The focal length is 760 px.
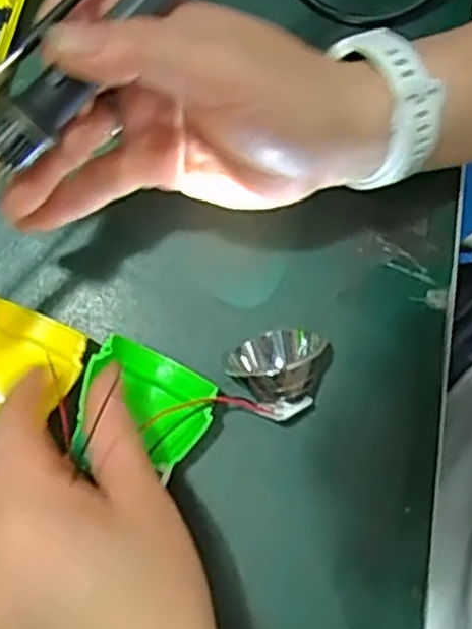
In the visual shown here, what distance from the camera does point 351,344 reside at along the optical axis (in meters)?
0.349

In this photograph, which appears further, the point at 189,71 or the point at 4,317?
the point at 4,317

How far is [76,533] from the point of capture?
0.807 ft

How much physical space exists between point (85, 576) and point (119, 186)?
134 millimetres

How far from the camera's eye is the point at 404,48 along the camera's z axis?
0.882 feet

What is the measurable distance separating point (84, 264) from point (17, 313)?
1.49 inches

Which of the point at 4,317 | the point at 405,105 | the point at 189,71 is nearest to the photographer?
the point at 189,71

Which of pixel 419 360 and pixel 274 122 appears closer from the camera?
pixel 274 122

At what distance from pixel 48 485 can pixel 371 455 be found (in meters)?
0.146

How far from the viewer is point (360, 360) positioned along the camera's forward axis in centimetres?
34.7

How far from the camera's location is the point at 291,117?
0.240m

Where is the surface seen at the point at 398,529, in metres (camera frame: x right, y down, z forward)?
(0.064, 0.084, 0.337)

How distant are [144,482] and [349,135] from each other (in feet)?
0.453

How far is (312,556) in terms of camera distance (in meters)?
0.334

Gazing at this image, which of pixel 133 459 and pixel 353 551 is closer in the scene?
pixel 133 459

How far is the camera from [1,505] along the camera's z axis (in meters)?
0.250

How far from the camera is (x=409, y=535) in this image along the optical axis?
1.107ft

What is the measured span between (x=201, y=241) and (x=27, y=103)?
131mm

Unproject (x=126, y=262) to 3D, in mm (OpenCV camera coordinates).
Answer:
(-50, -24, 346)

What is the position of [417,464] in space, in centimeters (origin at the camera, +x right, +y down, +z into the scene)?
(7.4, 5.9, 34.0)

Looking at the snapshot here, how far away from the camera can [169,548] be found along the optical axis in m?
0.262

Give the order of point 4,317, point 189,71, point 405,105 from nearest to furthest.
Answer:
point 189,71
point 405,105
point 4,317

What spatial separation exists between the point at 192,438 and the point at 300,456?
51 mm
